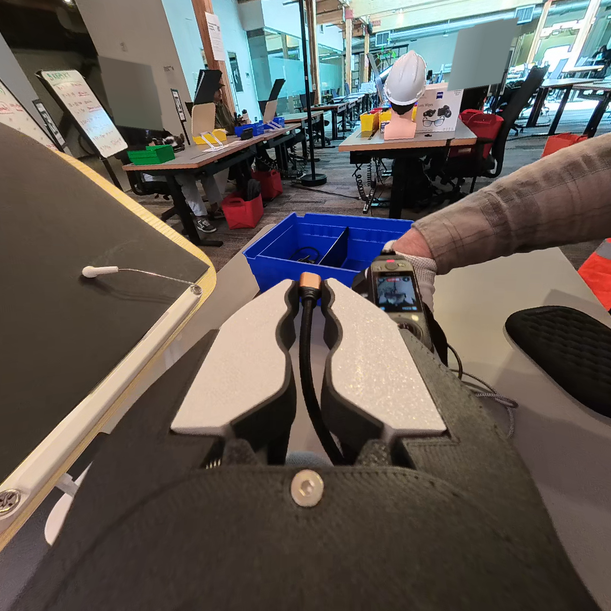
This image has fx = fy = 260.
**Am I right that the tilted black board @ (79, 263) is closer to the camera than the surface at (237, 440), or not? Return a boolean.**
False

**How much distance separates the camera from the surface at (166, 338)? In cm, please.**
25 cm

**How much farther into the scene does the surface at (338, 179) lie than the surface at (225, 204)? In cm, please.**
121 cm

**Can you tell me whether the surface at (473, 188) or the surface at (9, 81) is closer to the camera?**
The surface at (473, 188)

